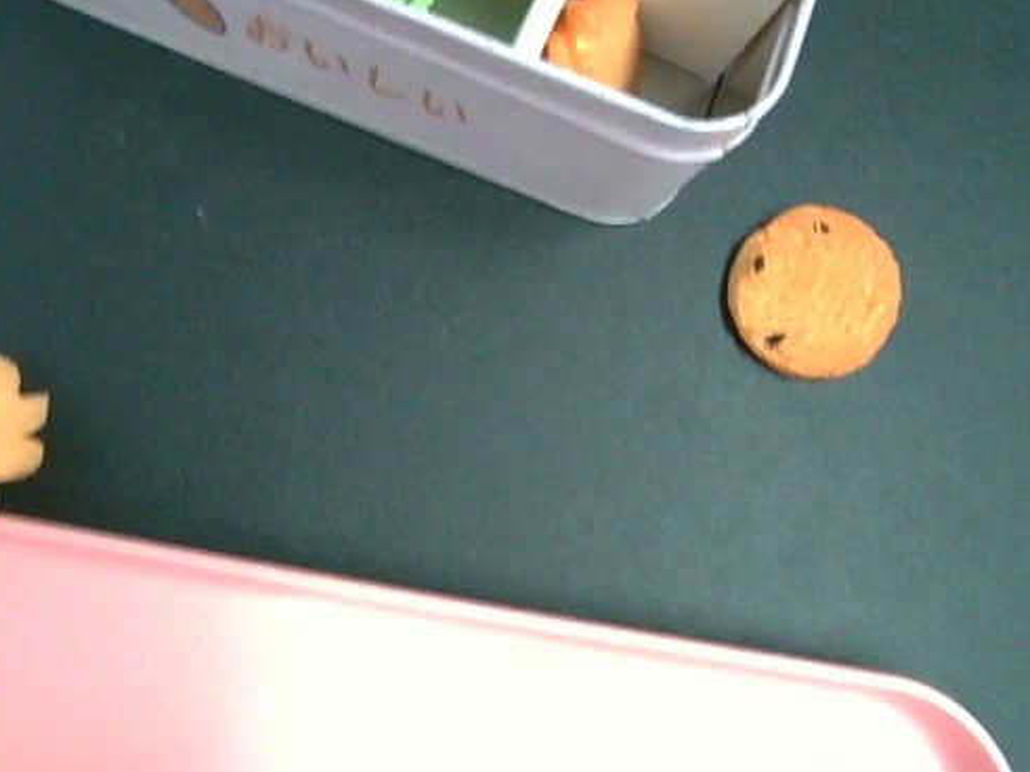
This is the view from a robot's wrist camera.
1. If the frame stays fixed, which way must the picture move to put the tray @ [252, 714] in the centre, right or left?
Right.
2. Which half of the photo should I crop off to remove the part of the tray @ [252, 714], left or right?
Left.
